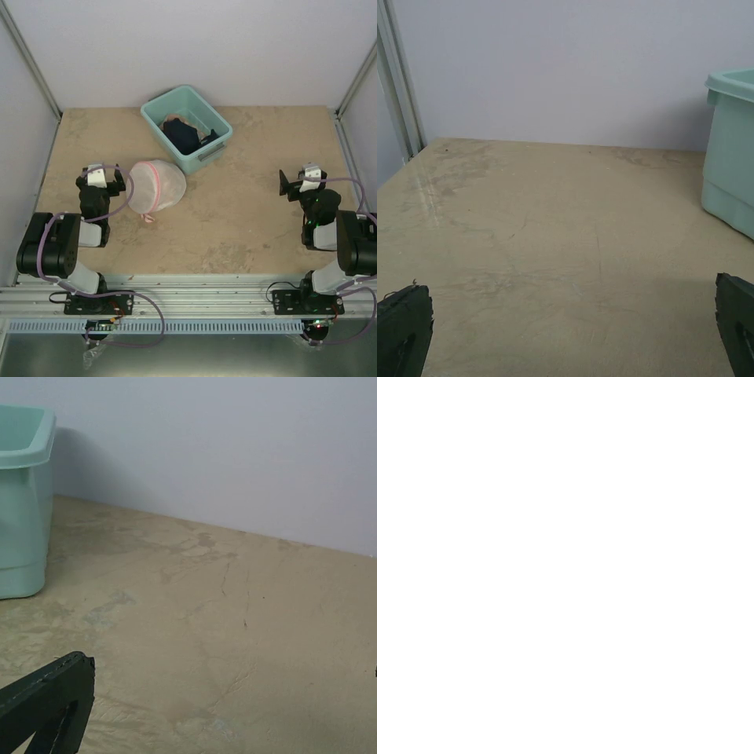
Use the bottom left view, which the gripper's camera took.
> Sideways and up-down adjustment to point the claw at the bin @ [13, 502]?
left: 17.9cm, then up: 0.9cm
